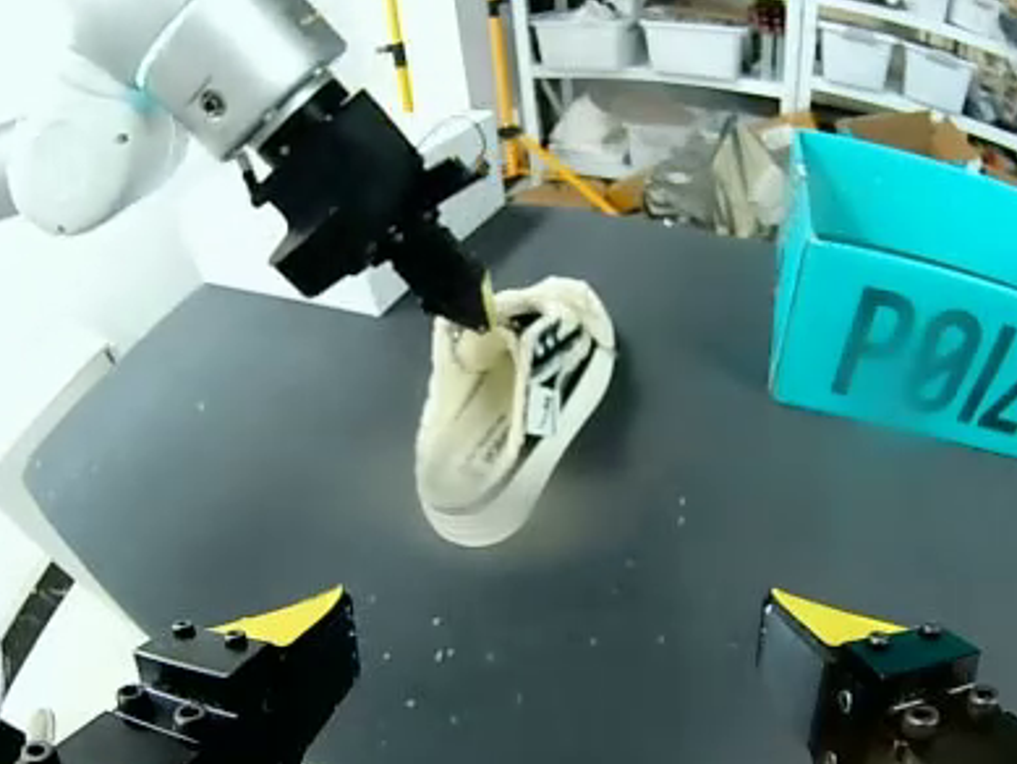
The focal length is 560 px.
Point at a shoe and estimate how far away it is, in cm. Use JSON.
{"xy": [487, 448], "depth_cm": 39.0}
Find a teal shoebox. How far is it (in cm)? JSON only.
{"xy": [958, 310], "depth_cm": 31.7}
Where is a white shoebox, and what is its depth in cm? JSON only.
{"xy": [231, 234], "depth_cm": 58.5}
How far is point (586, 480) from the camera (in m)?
0.40
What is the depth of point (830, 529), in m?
0.35
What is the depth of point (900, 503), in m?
0.36
